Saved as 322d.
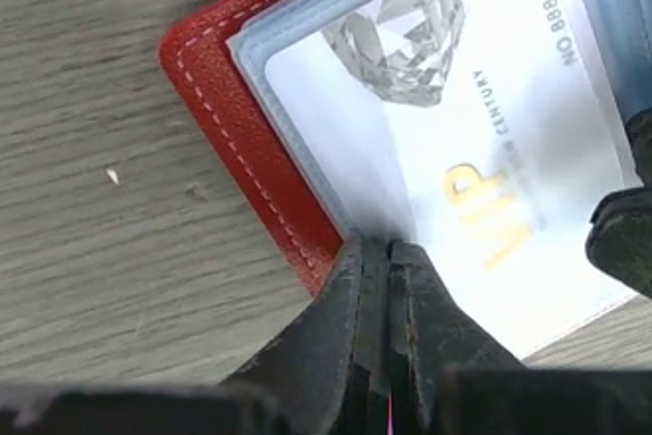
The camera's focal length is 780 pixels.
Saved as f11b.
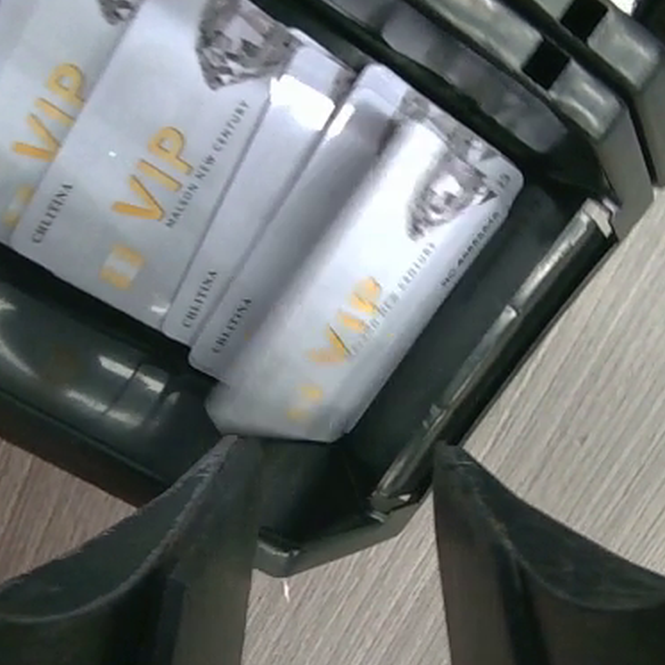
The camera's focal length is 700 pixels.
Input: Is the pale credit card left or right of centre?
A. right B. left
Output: A
